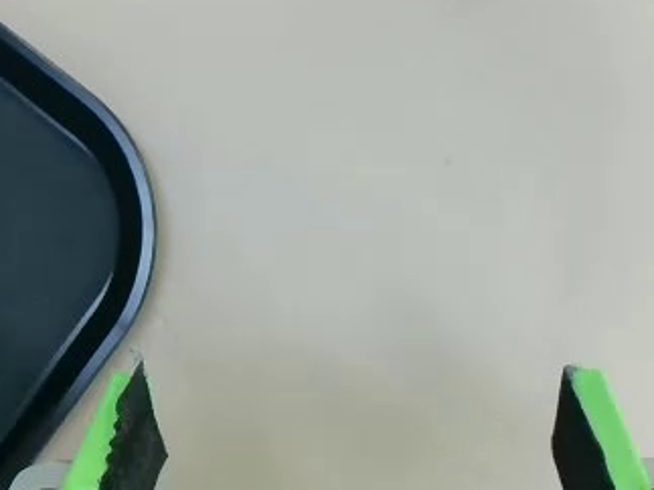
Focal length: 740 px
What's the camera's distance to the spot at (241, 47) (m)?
The camera is 0.257 meters from the spot at (241, 47).
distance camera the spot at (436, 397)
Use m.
About 0.255 meters from the camera.
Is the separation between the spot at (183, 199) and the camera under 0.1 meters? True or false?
false
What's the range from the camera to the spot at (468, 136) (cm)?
Approximately 26.3 centimeters.
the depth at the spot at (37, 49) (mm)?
249 millimeters or so.
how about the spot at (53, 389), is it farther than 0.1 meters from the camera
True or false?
true
